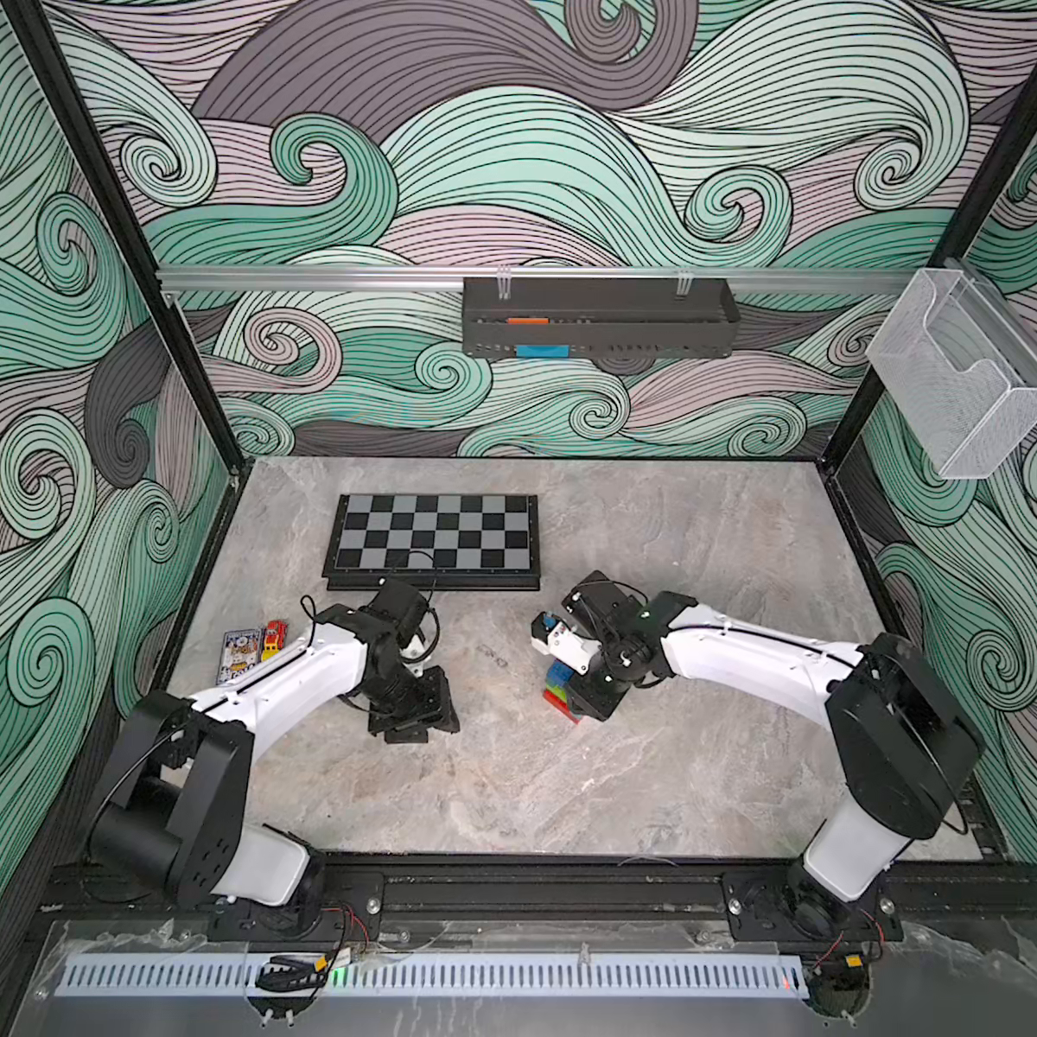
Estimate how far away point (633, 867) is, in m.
0.80
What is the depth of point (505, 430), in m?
1.22
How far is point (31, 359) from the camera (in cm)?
74.6
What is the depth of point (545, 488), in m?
1.20
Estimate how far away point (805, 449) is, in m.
1.27
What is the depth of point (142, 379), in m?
0.98
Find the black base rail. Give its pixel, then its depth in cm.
(979, 890), 77.7 cm
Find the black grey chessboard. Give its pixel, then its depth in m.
(459, 542), 1.061 m
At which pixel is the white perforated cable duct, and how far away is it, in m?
(427, 974), 0.710 m
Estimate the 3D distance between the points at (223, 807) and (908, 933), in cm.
77.6
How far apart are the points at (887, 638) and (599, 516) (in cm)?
67.5
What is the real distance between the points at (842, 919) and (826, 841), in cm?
10.7
